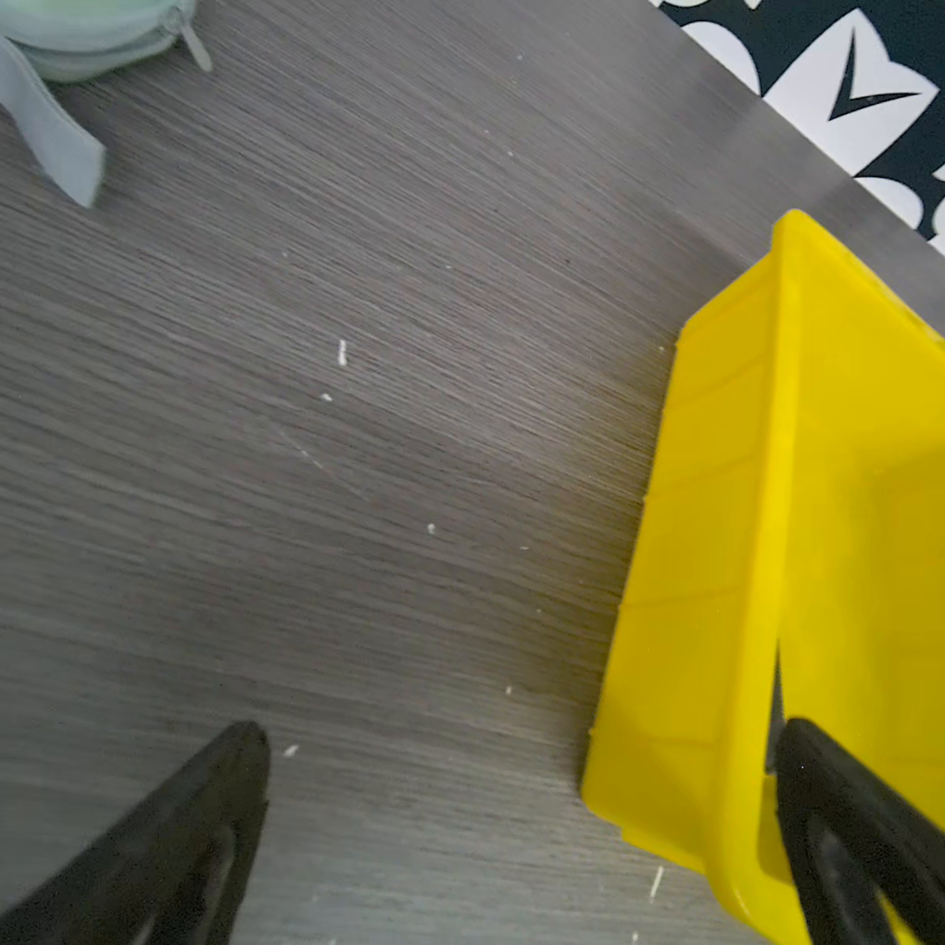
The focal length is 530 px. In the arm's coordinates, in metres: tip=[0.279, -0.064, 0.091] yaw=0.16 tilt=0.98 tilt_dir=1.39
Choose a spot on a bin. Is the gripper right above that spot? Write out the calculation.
Bin: pixel (887, 573)
Where the gripper would land: (382, 748)
Offset right in the picture ≈ 0.263 m
Offset up in the picture ≈ 0.074 m
Picture right, in the arm's axes = (cos(yaw), sin(yaw)) = (cos(0.16), sin(0.16)) = (0.987, 0.159)
Picture up, in the arm's axes = (-sin(yaw), cos(yaw)) = (-0.159, 0.987)
Move = offset right * picture right + offset up * picture up = 0.263 * (0.987, 0.159) + 0.074 * (-0.159, 0.987) = (0.248, 0.115) m
Goal = tip + move = (0.279, -0.064) + (0.248, 0.115) = (0.527, 0.051) m
Length of the move = sqrt(0.248^2 + 0.115^2) = 0.273 m
Lined up (within 0.02 m)? 0.273 >= 0.02, so no
